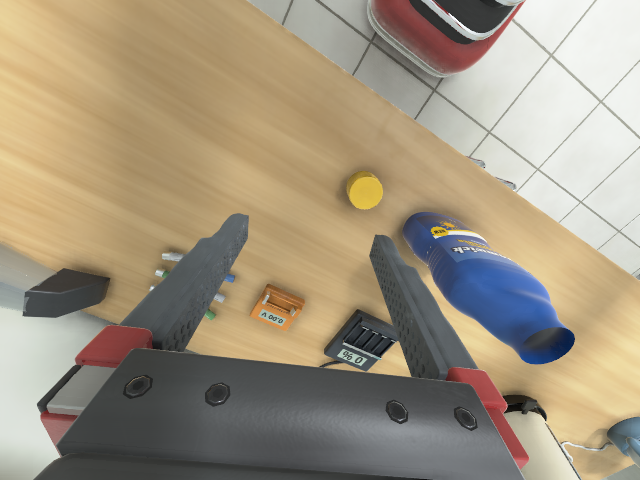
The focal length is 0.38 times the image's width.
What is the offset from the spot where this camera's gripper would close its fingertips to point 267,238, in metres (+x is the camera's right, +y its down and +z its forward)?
(-0.083, 0.000, 0.266)

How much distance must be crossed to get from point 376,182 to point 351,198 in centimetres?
4.1

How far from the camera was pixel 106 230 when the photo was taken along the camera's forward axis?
1.396ft

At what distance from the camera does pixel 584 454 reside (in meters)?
0.745

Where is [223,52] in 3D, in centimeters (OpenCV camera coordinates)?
(-12.0, -23.3, 32.0)

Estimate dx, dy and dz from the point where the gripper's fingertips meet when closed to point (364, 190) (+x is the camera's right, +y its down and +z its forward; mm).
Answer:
(68, -67, 194)

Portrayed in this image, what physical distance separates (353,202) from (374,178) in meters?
0.044

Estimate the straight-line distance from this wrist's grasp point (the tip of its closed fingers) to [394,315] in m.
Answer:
0.074

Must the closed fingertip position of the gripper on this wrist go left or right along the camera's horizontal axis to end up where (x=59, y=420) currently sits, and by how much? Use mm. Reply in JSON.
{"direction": "left", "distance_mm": 47}

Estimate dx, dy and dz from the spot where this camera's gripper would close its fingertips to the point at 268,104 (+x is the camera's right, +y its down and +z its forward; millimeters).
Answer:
(-64, -180, 178)

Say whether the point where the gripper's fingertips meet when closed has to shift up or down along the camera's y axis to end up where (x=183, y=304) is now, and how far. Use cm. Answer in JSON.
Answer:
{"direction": "down", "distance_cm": 2.4}

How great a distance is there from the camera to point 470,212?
415 millimetres

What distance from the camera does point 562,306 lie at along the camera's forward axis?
0.502 meters

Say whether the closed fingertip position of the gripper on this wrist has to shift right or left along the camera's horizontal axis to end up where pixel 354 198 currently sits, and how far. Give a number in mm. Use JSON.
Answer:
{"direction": "right", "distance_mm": 55}

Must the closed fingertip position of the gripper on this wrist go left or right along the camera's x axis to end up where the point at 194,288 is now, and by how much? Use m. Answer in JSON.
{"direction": "left", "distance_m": 0.040}

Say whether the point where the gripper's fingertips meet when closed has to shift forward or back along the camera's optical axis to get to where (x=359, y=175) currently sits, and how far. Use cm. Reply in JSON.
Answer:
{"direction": "forward", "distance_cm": 19.8}

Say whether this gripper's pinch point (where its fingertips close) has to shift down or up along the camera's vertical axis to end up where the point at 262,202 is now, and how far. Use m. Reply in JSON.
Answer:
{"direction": "up", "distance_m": 0.057}

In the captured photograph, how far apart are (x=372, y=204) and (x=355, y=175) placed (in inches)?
1.94

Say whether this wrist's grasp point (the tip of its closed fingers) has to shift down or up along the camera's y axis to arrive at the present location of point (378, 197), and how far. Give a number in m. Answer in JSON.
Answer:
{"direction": "up", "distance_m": 0.058}

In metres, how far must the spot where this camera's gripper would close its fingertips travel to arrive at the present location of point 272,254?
0.291
